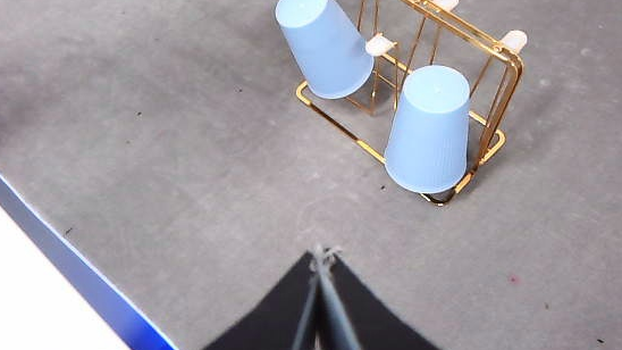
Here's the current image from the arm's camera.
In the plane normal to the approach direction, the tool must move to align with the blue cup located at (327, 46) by 0.4 cm right and 0.5 cm up.
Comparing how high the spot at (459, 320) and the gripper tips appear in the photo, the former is lower.
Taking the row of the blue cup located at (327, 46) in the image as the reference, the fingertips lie below it.
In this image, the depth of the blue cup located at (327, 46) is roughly 46.1 cm.
